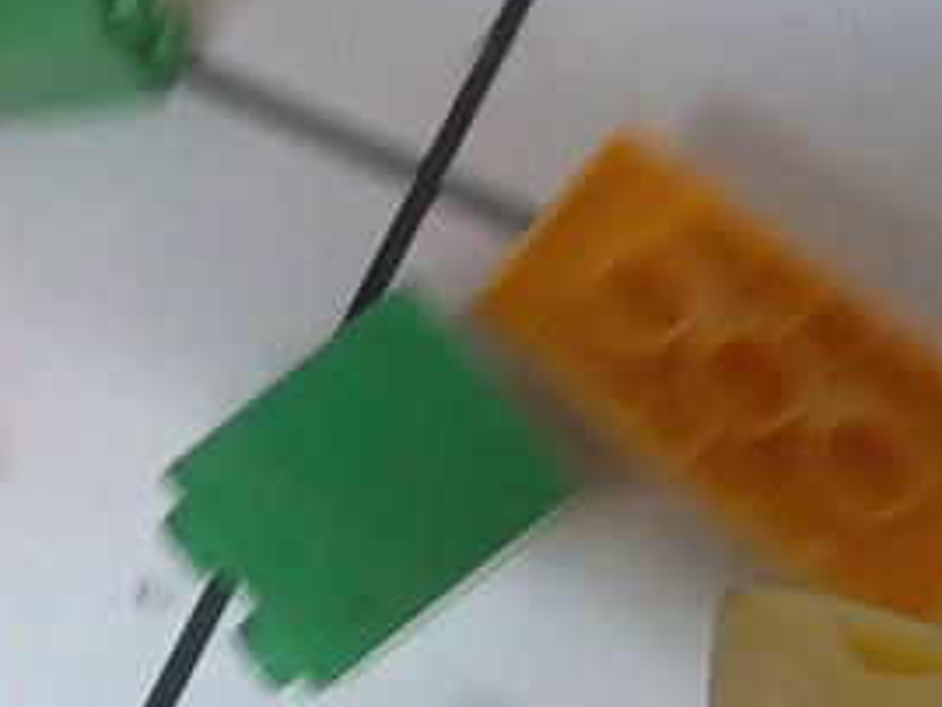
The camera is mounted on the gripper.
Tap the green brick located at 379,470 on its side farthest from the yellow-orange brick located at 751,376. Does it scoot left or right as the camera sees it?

right

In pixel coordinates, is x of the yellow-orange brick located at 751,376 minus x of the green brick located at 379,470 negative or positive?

positive

